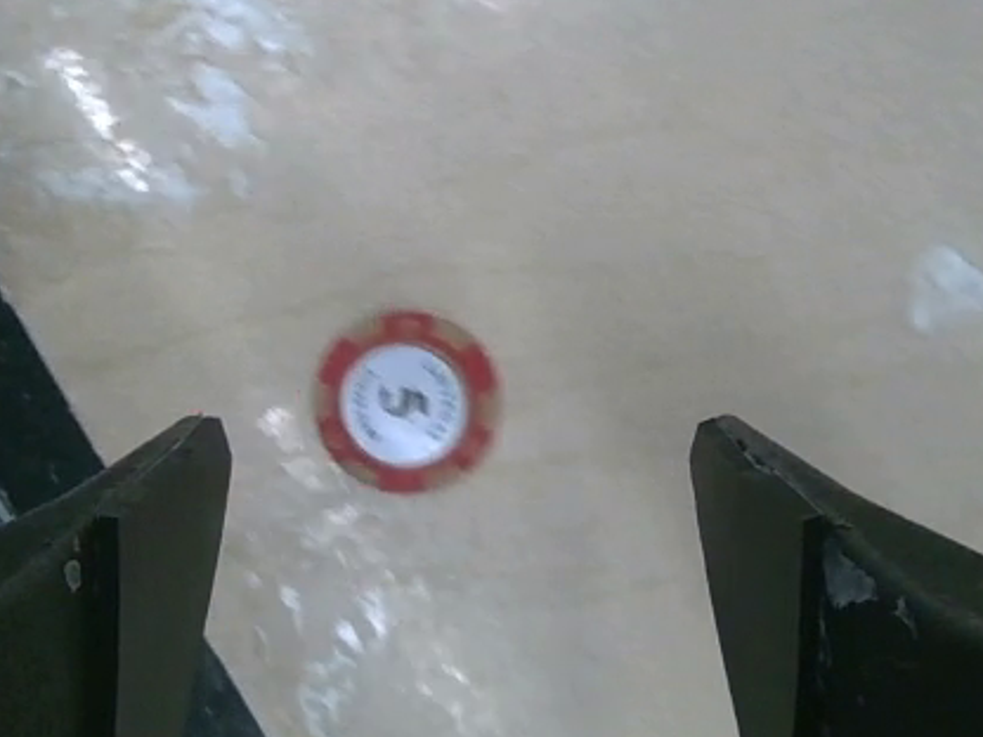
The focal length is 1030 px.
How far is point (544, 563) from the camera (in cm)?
22.7
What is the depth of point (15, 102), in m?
0.216
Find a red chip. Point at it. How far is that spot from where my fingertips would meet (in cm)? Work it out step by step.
Where the fingertips would meet: pixel (459, 435), depth ≈ 15.0 cm
Red chip: pixel (405, 398), depth ≈ 22.2 cm
Ahead = object depth − fingertip depth = 22.2 − 15.0 = 7.2 cm
Right of the fingertips ≈ -1.2 cm
Down from the fingertips ≈ -0.1 cm
Total distance = √(ahead² + right² + down²) = √(7.2² + (-1.2)² + (-0.1)²) = 7.3 cm
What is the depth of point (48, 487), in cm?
24.0
